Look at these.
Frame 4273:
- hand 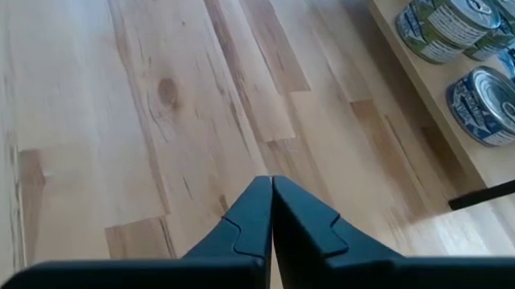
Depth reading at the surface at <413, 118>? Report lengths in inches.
16.2 inches or so.
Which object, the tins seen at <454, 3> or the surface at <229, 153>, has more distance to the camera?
The tins seen at <454, 3> are farther.
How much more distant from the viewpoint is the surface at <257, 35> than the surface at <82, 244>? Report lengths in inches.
6.1 inches behind.
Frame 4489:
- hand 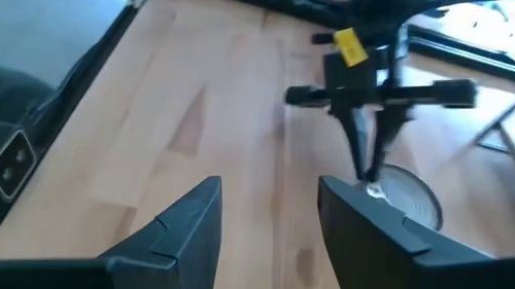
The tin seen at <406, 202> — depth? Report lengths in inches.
Depth: 15.1 inches.
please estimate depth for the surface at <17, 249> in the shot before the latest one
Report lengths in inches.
7.4 inches.
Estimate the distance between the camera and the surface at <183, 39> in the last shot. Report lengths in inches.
It's 18.3 inches away.
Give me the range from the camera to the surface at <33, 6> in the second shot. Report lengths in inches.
Looks like 60.4 inches.
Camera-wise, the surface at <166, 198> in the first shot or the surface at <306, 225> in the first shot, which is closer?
The surface at <306, 225> in the first shot is nearer the lens.
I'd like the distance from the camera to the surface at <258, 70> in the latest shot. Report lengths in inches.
Estimated at 18.3 inches.
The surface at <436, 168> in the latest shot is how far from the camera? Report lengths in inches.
It's about 17.2 inches away.
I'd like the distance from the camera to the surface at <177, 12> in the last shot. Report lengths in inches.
19.8 inches or so.
